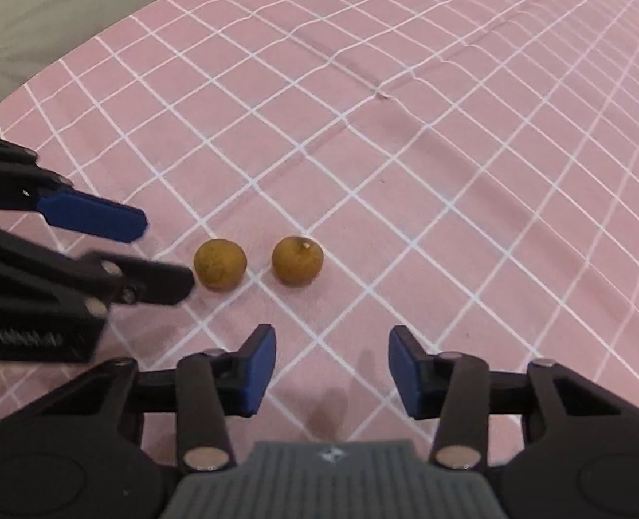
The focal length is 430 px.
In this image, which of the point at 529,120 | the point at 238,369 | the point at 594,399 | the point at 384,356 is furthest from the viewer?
the point at 529,120

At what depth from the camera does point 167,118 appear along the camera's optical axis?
273mm

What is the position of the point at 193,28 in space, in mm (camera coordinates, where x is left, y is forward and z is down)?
(109, 317, -194)

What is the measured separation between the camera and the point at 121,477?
0.160ft

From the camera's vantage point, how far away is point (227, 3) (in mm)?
335

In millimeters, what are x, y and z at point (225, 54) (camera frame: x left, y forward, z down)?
(75, 303, -159)

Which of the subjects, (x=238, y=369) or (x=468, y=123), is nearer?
(x=238, y=369)

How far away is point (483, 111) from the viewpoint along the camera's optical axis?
0.292 metres

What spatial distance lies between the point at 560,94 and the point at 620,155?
75mm

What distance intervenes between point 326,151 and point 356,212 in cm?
4.8

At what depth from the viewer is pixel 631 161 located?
0.288 metres

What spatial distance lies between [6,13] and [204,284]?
44.3cm

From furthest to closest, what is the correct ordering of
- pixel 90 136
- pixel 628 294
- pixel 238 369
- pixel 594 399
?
1. pixel 90 136
2. pixel 628 294
3. pixel 238 369
4. pixel 594 399

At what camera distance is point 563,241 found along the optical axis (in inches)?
9.88

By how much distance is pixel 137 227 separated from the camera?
191 millimetres

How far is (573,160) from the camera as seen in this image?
0.281 metres

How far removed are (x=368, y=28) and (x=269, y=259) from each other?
225mm

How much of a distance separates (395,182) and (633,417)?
8.60 inches

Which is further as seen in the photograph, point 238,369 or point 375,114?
point 375,114

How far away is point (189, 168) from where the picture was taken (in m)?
0.257

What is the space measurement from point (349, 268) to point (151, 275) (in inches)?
4.47

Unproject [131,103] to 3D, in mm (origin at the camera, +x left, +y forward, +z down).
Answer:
(139, 279, -112)

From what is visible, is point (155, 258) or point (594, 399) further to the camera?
point (155, 258)
